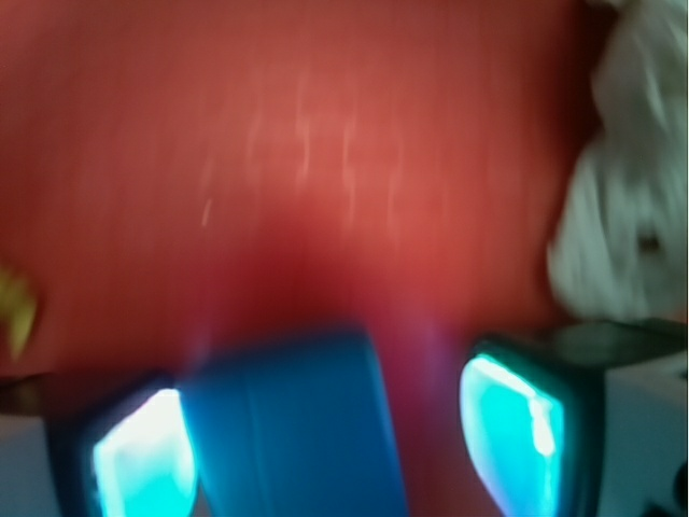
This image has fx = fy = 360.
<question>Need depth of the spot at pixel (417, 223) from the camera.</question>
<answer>It's roughly 0.064 m from the lens.</answer>
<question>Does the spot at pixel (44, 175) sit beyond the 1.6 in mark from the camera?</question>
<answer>yes</answer>
